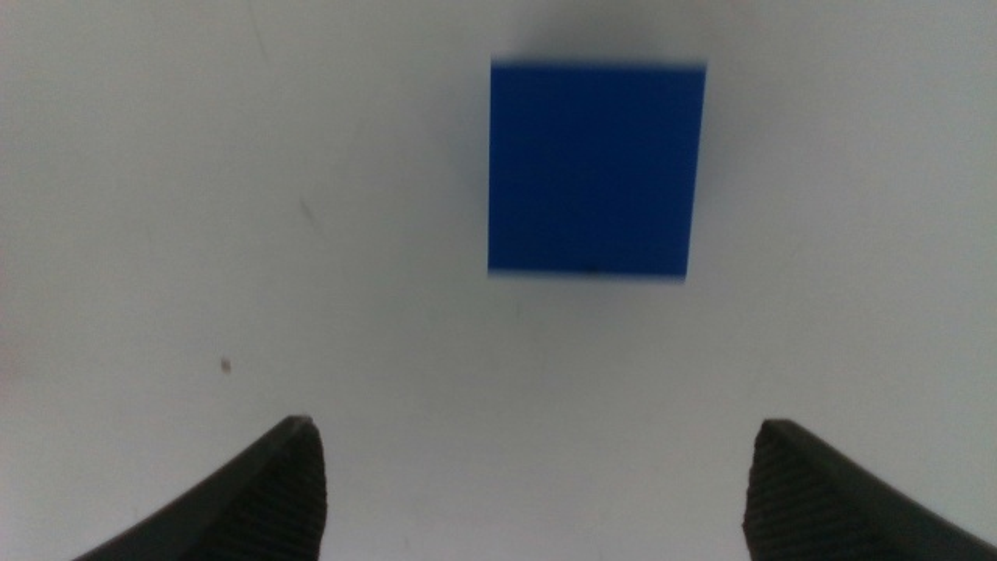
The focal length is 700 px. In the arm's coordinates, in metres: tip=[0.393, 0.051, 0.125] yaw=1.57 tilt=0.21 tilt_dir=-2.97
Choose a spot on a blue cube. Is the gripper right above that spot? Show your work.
Blue cube: pixel (594, 122)
Where the gripper would land: (529, 332)
Offset right in the image ≈ 0.015 m
Offset up in the image ≈ 0.063 m
Image right, in the arm's axes = (cos(yaw), sin(yaw)) = (cos(1.57), sin(1.57)) = (0.001, 1.000)
Image up, in the arm's axes = (-sin(yaw), cos(yaw)) = (-1.000, 0.001)
Move = offset right * image right + offset up * image up = 0.015 * (0.001, 1.000) + 0.063 * (-1.000, 0.001) = (-0.063, 0.015) m
New position = tip + move = (0.393, 0.051) + (-0.063, 0.015) = (0.330, 0.066) m
Length of the move = sqrt((-0.063)^2 + 0.015^2) = 0.065 m
Lined up (within 0.02 m)? 0.065 >= 0.02, so no
